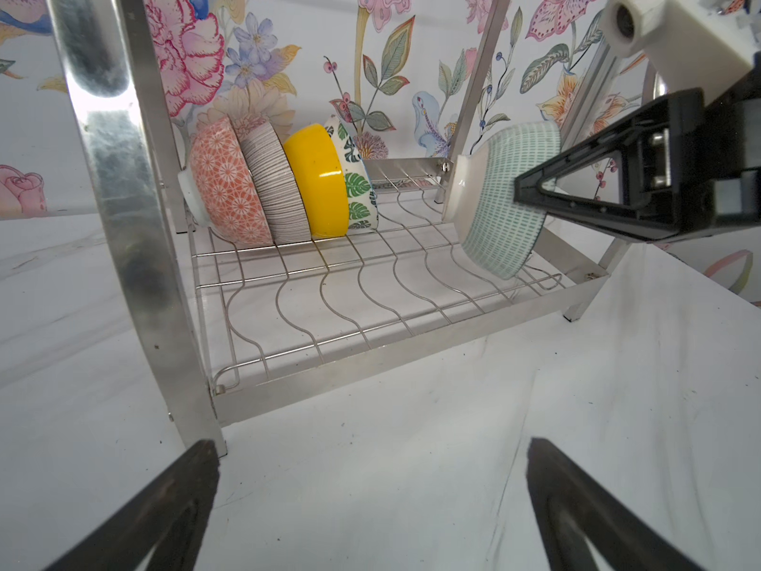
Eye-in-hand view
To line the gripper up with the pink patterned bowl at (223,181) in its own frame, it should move 119 mm to the left and 38 mm up.
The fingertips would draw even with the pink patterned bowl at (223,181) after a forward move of 198 mm.
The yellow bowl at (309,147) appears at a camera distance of 290 mm.
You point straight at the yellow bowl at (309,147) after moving 58 mm to the left and 56 mm up.
